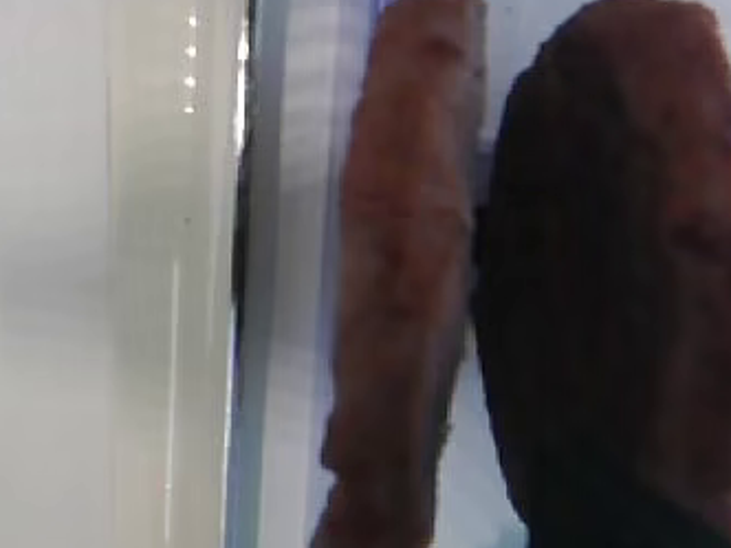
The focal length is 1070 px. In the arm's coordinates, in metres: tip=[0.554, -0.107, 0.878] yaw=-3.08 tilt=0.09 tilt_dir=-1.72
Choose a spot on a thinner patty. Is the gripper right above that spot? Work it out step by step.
Thinner patty: at (412, 302)
Spot straight below the gripper: (236, 275)
Error right in the picture ≈ 0.019 m
Error up in the picture ≈ 0.022 m (measured in the arm's xy plane; from this camera angle, the point appears below the landing spot)
Picture right, in the arm's axes = (cos(yaw), sin(yaw)) = (cos(-3.08), sin(-3.08)) = (-0.998, -0.062)
Picture up, in the arm's axes = (-sin(yaw), cos(yaw)) = (0.062, -0.998)
Move = error right × picture right + error up × picture up = 0.019 × (-0.998, -0.062) + 0.022 × (0.062, -0.998) = (-0.018, -0.023) m
Target = tip + move = (0.554, -0.107) + (-0.018, -0.023) = (0.536, -0.130) m
Distance to move = √((-0.018)² + (-0.023)²) = 0.029 m
Lined up (within 0.02 m)? 0.029 ≥ 0.02, so no
